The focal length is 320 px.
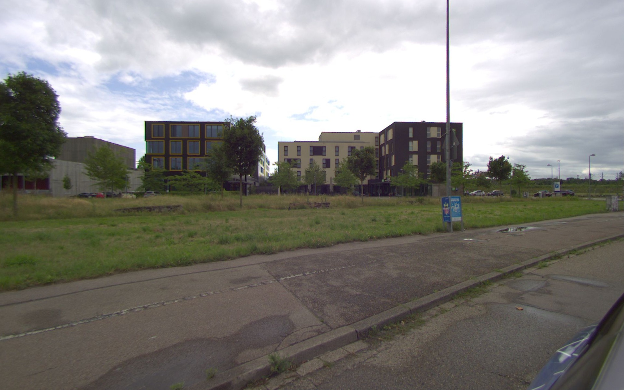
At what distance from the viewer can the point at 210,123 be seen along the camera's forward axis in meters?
69.3

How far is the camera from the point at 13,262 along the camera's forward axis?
5.92 m

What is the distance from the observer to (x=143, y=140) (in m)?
68.3

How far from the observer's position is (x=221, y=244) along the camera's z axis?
8152mm

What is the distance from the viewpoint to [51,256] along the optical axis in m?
6.55

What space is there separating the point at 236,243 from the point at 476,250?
5974mm

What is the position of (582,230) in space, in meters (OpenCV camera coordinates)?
(9.94, 1.37, 11.67)

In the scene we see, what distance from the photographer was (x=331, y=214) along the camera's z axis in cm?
1848

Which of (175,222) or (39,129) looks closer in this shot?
(175,222)

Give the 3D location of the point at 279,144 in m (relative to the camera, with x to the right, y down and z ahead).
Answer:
(-7.01, -11.04, 79.75)

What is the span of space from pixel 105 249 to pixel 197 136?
2594 inches

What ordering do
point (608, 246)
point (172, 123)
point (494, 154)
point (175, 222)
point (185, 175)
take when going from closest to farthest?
1. point (608, 246)
2. point (175, 222)
3. point (494, 154)
4. point (185, 175)
5. point (172, 123)

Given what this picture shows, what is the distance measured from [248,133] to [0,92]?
12.5 metres

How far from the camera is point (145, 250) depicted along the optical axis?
7.09 m

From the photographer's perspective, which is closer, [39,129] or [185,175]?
[39,129]

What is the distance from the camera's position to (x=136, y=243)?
857 centimetres

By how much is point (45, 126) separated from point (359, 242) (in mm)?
16688

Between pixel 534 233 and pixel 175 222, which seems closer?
pixel 534 233

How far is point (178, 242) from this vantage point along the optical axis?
8659mm

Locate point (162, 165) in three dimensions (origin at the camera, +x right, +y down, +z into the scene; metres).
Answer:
(-30.86, -5.23, 68.58)

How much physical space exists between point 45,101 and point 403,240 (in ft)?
59.2

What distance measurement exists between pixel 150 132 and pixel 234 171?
54.5 m

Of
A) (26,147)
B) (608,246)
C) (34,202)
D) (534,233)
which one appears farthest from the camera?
(34,202)
